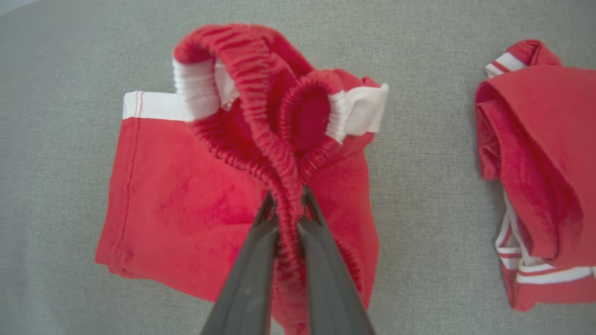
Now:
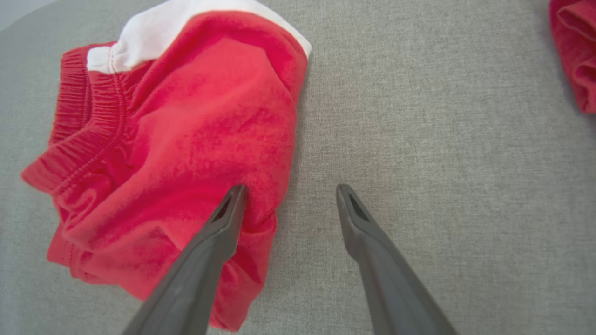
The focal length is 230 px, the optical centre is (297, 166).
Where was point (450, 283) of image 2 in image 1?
[381, 284]
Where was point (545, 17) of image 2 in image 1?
[475, 99]
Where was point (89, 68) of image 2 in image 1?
[127, 117]
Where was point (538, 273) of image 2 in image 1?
[437, 281]
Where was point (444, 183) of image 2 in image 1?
[384, 219]
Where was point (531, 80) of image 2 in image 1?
[453, 150]
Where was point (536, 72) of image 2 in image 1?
[457, 144]
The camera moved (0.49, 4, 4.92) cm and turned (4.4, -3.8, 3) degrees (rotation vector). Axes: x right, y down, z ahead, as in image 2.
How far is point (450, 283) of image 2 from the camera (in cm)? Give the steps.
In image 1: (381, 284)
Lens distortion: small
Without the rotation = (381, 284) rotated by (-4.4, 3.8, -3) degrees = (410, 306)
Shift in x = 410 - 450 = -40 px
Pixels from centre = 410 - 297 = 113 px
Depth = (focal length × move right - pixels from centre × move ahead) / shift = (230 × 0.49 - 113 × 4.92) / (-40) = (112.7 - 555.96) / (-40) = -443.26 / (-40) = 11.1 cm
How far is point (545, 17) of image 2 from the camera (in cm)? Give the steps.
In image 1: (475, 99)
Lens distortion: too large to triangulate
Depth ≈ 12.4 cm
